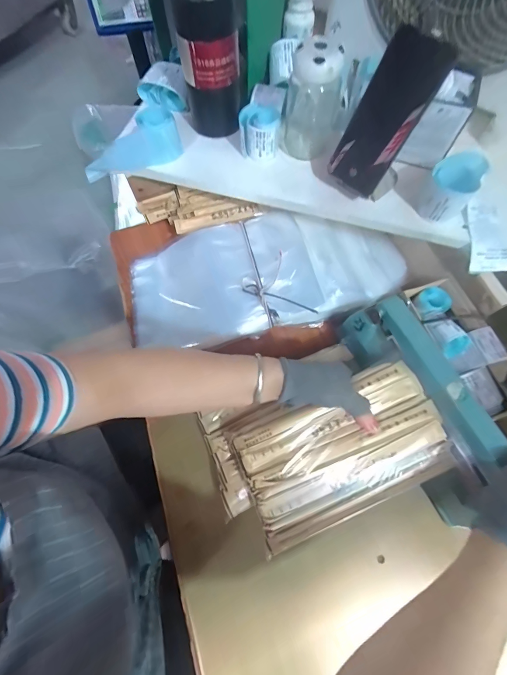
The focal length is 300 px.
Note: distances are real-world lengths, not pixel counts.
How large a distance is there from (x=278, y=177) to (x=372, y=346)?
0.30 m

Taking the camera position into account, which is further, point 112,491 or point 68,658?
point 112,491

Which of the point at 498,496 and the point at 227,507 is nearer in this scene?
the point at 498,496

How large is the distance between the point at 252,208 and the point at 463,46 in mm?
361

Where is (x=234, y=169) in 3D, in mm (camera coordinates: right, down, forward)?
(-32, -276, 491)

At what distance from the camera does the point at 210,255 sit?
1.608 feet

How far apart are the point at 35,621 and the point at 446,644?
28.3cm

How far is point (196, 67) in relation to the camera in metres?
0.40

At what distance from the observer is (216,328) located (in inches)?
18.60

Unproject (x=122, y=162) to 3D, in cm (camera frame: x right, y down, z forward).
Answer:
(-21.1, -28.2, 48.2)

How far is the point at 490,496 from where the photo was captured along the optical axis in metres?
0.29

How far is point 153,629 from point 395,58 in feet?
2.47

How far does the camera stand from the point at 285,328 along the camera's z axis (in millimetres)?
500

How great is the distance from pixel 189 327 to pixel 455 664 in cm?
44.3

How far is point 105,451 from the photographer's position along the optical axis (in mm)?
509

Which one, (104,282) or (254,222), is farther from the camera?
(104,282)

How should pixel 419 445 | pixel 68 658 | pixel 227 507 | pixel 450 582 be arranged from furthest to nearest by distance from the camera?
pixel 227 507
pixel 419 445
pixel 450 582
pixel 68 658

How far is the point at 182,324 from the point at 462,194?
0.43 meters

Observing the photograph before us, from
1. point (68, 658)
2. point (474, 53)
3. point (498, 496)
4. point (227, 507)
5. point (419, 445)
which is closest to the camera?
point (68, 658)

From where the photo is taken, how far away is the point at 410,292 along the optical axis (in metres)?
0.46

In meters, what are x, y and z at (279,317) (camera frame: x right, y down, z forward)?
(0.041, -0.031, 0.468)

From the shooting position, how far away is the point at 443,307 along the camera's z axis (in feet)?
1.47

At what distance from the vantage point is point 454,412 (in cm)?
34.7
